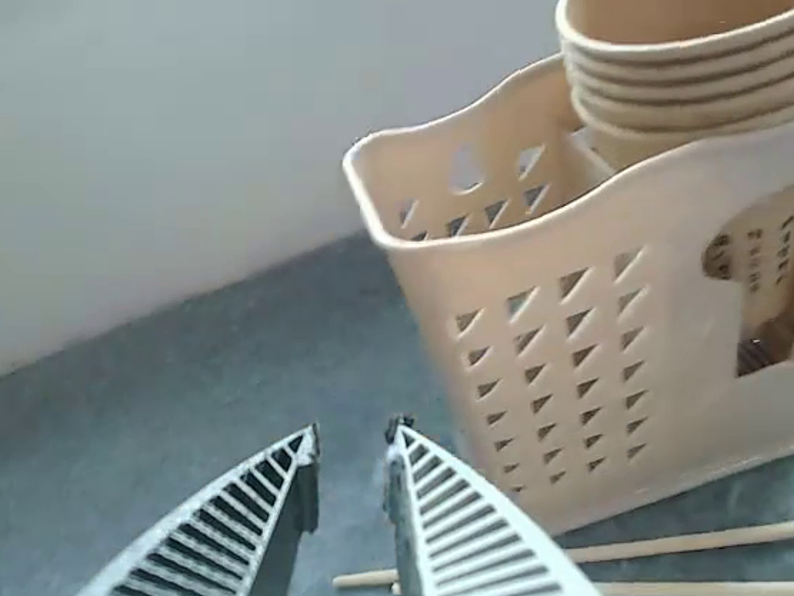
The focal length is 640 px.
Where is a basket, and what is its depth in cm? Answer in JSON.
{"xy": [609, 389], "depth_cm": 20.7}
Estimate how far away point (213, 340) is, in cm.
44.6
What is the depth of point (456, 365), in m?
0.19
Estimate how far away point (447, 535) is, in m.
0.10
